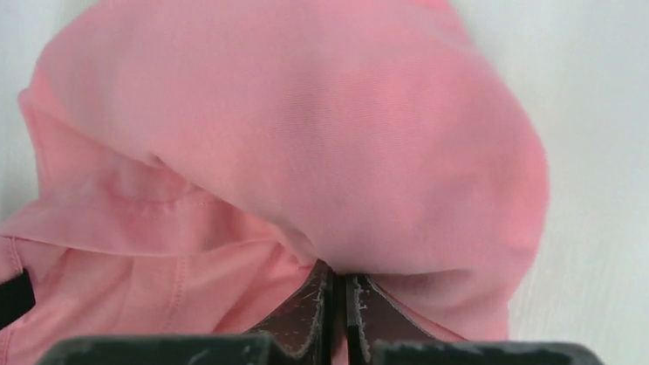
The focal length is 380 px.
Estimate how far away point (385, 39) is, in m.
0.13
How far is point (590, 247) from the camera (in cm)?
18.0
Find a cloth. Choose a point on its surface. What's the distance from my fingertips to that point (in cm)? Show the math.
Where the fingertips would meet: pixel (342, 264), depth ≈ 14.9 cm
Cloth: pixel (269, 134), depth ≈ 12.0 cm
Ahead = object depth - fingertip depth = 12.0 - 14.9 = -2.9 cm
Right of the fingertips ≈ -2.3 cm
Down from the fingertips ≈ -4.5 cm
Distance = √(ahead² + right² + down²) = √((-2.9)² + (-2.3)² + (-4.5)²) = 5.8 cm
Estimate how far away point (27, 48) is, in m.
0.16
